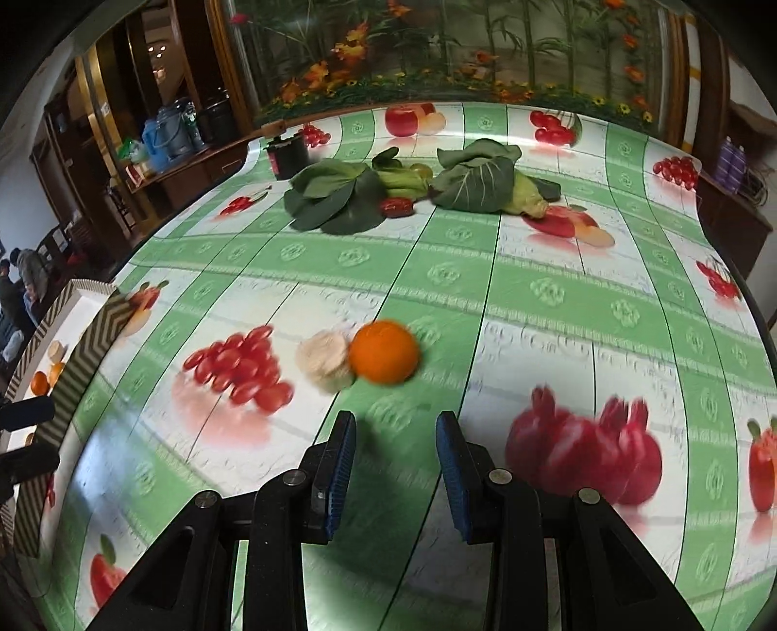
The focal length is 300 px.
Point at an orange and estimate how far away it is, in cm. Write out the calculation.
Location: (384, 353)
Opposite edges: (354, 337), (415, 368)
Apparent size = √((415 − 354)² + (368 − 337)²) = 68 px
Physical size ≈ 3.1 cm
Depth = focal length × physical size / apparent size = 300 × 3.1 / 68 = 13.7 cm
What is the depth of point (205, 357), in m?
0.173
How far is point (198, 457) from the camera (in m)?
0.131
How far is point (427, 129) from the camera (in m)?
0.339
